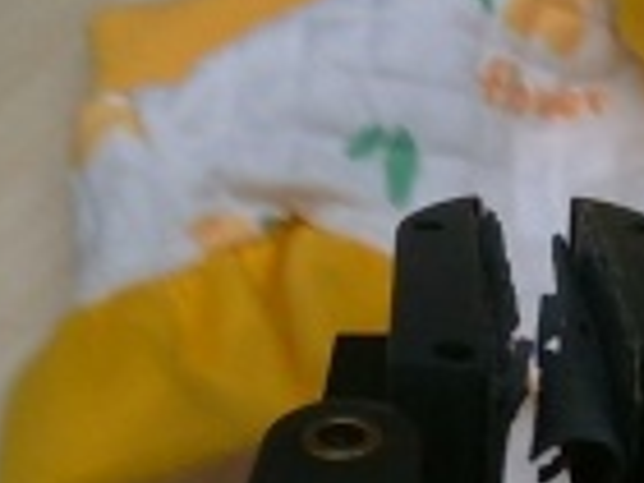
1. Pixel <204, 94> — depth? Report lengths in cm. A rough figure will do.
17 centimetres
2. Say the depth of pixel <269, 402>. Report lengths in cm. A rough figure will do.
14 centimetres
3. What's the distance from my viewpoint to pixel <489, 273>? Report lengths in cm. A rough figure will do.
9 centimetres
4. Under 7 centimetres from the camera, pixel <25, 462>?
No
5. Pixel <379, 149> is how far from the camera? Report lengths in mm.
164 millimetres
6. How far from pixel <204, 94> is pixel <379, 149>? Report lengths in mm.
30 millimetres
